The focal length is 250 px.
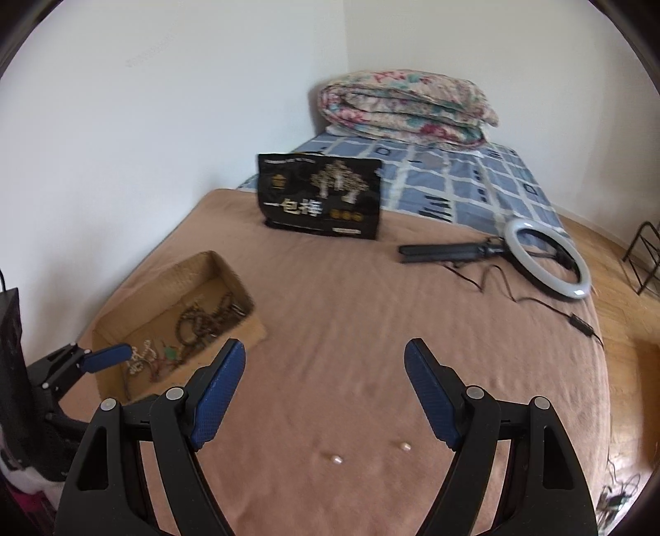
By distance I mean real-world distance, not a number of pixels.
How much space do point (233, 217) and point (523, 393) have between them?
2.100 ft

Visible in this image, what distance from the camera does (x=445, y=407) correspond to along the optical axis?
0.068 meters

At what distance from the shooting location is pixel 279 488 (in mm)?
196

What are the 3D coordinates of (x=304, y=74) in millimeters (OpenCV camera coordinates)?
(-87, -831, 810)

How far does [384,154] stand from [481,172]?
35.8 centimetres

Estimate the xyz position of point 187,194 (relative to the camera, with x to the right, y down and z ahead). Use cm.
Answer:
(-35.2, -20.5, 55.9)

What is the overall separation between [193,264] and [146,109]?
0.379 metres

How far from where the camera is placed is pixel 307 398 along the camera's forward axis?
0.273 m

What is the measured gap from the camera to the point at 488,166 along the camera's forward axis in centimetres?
77.8

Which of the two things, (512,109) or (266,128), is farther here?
(512,109)

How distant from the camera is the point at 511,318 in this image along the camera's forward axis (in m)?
0.318

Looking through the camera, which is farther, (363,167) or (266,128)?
(266,128)

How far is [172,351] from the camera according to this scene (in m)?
0.312

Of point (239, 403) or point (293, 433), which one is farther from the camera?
point (239, 403)

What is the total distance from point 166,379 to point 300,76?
1.094 meters

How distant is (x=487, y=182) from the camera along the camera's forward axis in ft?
2.205

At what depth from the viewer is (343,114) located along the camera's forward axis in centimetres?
91.0
